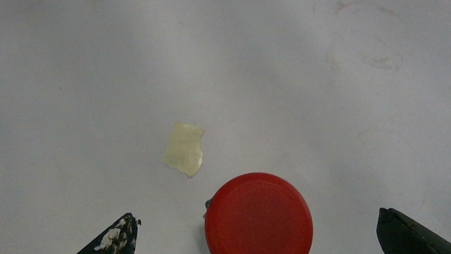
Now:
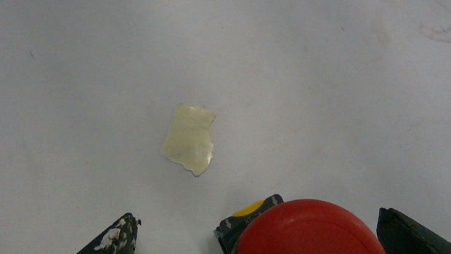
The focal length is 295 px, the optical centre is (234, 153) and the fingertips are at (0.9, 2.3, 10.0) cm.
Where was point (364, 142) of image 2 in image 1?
[322, 147]
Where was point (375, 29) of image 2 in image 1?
[328, 60]
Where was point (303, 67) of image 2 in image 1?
[272, 91]
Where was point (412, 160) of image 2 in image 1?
[361, 160]
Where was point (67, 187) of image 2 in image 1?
[88, 189]
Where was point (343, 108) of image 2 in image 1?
[305, 122]
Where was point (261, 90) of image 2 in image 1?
[240, 110]
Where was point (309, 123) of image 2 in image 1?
[278, 134]
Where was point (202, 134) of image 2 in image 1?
[193, 145]
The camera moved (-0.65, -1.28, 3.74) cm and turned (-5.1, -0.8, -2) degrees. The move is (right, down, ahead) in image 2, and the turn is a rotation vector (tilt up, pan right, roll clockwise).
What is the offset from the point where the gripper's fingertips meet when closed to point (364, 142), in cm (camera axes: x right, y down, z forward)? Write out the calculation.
In image 1: (322, 147)
Lens distortion: small
With the camera's turn undone = (322, 147) rotated by (5.1, 0.8, 2) degrees = (328, 124)
Shift in x = 328 - 364 = -36 px
Pixels from centre = 328 - 234 = 94 px
Depth = (focal length × move right - pixels from centre × move ahead) / shift = (295 × (-0.65) - 94 × 3.74) / (-36) = (-191.75 - 351.56) / (-36) = -543.31 / (-36) = 15.1 cm
Right of the camera = (x - centre x) × depth / focal length = (364 - 234) × 15.1 / 295 = 6.7 cm
Down from the camera = (y - centre y) × depth / focal length = (142 - 153) × 15.1 / 295 = -0.6 cm
From the fingertips = (right, down, depth) - fingertips = (6.7, -0.6, 15.1) - (0.9, 2.3, 10.0) = (5.8, -2.9, 5.1) cm
Would closing now pinch that exact spot? no
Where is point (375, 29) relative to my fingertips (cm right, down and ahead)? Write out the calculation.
In image 1: (328, 60)
Lens distortion: small
With the camera's turn undone = (328, 60) rotated by (5.1, 0.8, 2) degrees = (339, 33)
Shift in x = 339 - 375 = -36 px
Pixels from centre = 339 - 234 = 105 px
Depth = (focal length × move right - pixels from centre × move ahead) / shift = (295 × (-0.65) - 105 × 3.74) / (-36) = (-191.75 - 392.7) / (-36) = -584.45 / (-36) = 16.2 cm
Right of the camera = (x - centre x) × depth / focal length = (375 - 234) × 16.2 / 295 = 7.7 cm
Down from the camera = (y - centre y) × depth / focal length = (29 - 153) × 16.2 / 295 = -6.8 cm
From the fingertips = (right, down, depth) - fingertips = (7.7, -6.8, 16.2) - (0.9, 2.3, 10.0) = (6.8, -9.1, 6.2) cm
Would closing now pinch that exact spot? no
